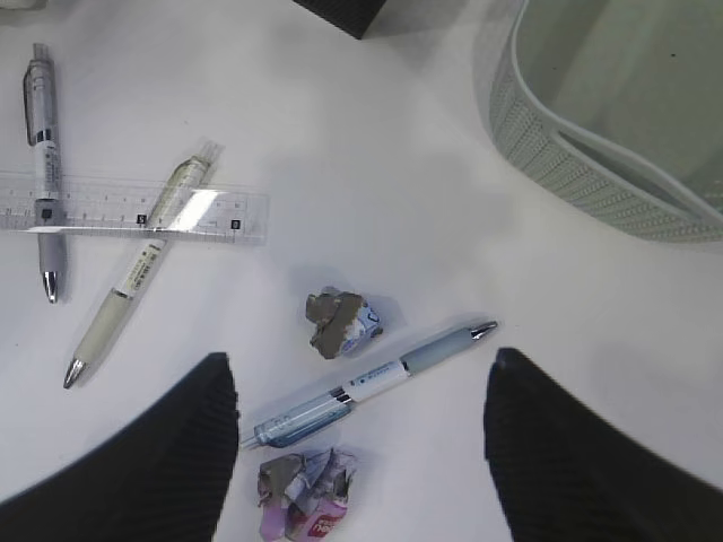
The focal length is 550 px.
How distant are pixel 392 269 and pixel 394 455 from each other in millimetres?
98

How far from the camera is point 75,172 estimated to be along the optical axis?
0.316 metres

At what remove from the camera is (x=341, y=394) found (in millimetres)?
286

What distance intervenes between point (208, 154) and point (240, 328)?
0.333 ft

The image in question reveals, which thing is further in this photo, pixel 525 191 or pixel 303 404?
pixel 525 191

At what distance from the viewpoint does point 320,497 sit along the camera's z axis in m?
0.260

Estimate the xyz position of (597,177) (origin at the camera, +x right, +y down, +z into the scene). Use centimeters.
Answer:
(10.5, -3.2, 25.0)

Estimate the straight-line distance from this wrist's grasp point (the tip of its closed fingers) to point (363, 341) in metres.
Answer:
0.171

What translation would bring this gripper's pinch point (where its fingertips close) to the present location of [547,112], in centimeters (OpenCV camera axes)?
(7.6, -8.2, 10.7)

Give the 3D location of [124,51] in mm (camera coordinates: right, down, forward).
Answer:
(-141, -117, 329)

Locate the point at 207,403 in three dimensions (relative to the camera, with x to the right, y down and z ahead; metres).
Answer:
(-0.027, 0.027, 0.097)

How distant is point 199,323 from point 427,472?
14.4 cm

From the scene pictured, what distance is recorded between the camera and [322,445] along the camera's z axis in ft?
0.953

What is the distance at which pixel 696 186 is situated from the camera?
31.5 centimetres

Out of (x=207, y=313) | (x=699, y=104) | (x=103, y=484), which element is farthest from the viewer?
(x=699, y=104)

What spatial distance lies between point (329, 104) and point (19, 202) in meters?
0.179

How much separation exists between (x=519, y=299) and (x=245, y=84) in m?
0.200

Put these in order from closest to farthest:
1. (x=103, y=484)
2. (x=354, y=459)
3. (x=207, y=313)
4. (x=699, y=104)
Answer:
(x=103, y=484) < (x=354, y=459) < (x=207, y=313) < (x=699, y=104)

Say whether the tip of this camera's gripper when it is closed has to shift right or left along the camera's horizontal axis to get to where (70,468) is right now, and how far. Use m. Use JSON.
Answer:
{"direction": "left", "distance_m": 0.039}

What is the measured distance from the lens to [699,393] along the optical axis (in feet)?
0.981

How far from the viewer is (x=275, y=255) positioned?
1.013 feet

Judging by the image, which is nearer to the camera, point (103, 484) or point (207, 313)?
point (103, 484)

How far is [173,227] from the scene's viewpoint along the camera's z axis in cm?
30.2

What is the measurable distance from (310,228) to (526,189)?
0.413 ft

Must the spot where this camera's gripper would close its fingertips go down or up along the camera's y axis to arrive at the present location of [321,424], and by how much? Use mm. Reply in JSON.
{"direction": "down", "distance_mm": 64}

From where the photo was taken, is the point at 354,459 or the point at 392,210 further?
the point at 392,210

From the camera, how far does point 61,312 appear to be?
0.986 ft
